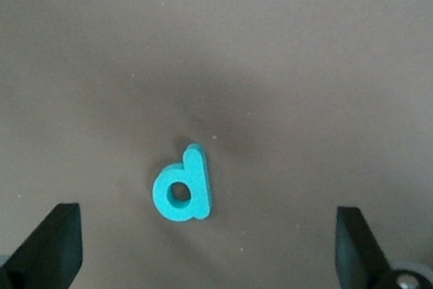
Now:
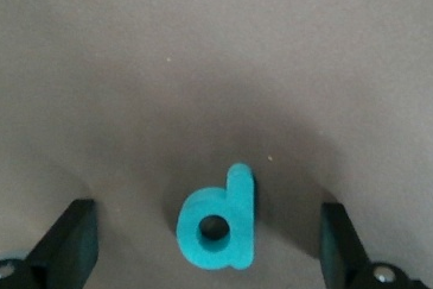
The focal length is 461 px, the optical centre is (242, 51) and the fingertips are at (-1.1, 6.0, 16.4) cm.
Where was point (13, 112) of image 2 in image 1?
[31, 125]
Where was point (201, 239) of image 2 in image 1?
[170, 200]
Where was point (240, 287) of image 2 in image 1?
[203, 231]
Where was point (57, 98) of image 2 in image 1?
[60, 112]
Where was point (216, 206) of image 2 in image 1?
[178, 176]
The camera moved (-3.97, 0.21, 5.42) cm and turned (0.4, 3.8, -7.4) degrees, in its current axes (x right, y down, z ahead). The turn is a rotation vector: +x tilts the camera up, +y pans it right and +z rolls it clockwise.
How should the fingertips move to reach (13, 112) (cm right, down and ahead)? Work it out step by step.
Same point in image 1: (31, 125)
Lens distortion: small
Corrected for the turn = (31, 125) rotated by (-0.4, -3.8, 7.4) degrees = (-16, 100)
Parallax in x = -16 - 13 = -29 px
Pixels from centre = -16 - 242 = -258 px
Depth = (focal length × move right - pixels from centre × move ahead) / parallax = (461 × (-3.97) - (-258) × 5.42) / (-29) = (-1830.17 - (-1398.36)) / (-29) = -431.81 / (-29) = 14.9 cm
Right of the camera = (x - centre x) × depth / focal length = (13 - 242) × 14.9 / 461 = -7.4 cm
Down from the camera = (y - centre y) × depth / focal length = (112 - 51) × 14.9 / 461 = 2.0 cm
Offset = (right, down, depth) - fingertips = (-7.4, 2.0, 14.9) - (-1.1, 6.0, 16.4) = (-6.3, -4.0, -1.5) cm
Is that point where the fingertips would close? no
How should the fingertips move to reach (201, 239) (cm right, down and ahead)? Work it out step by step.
Same point in image 1: (170, 200)
Lens distortion: small
Corrected for the turn = (170, 200) rotated by (-0.4, -3.8, 7.4) degrees = (119, 193)
Parallax in x = 119 - 201 = -82 px
Pixels from centre = 119 - 242 = -123 px
Depth = (focal length × move right - pixels from centre × move ahead) / parallax = (461 × (-3.97) - (-123) × 5.42) / (-82) = (-1830.17 - (-666.66)) / (-82) = -1163.51 / (-82) = 14.2 cm
Right of the camera = (x - centre x) × depth / focal length = (201 - 242) × 14.2 / 461 = -1.3 cm
Down from the camera = (y - centre y) × depth / focal length = (239 - 51) × 14.2 / 461 = 5.8 cm
Offset = (right, down, depth) - fingertips = (-1.3, 5.8, 14.2) - (-1.1, 6.0, 16.4) = (-0.2, -0.2, -2.2) cm
Is that point where the fingertips would close? yes
